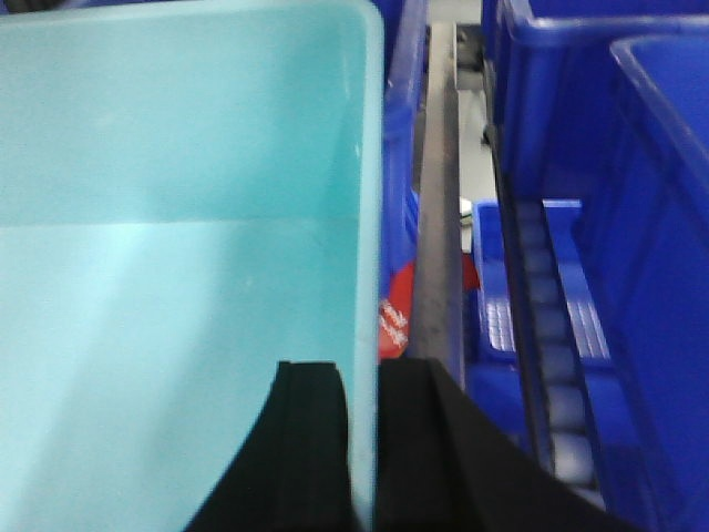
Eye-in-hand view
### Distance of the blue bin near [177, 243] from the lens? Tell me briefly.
9.2 inches from the camera.

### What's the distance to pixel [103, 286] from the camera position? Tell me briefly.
8.7 inches, roughly.

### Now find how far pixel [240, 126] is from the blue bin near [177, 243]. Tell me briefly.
Looks like 2.7 inches.

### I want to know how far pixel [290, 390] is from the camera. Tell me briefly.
Roughly 3.8 inches from the viewpoint.

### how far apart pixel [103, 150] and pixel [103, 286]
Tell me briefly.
They're about 2.2 inches apart.

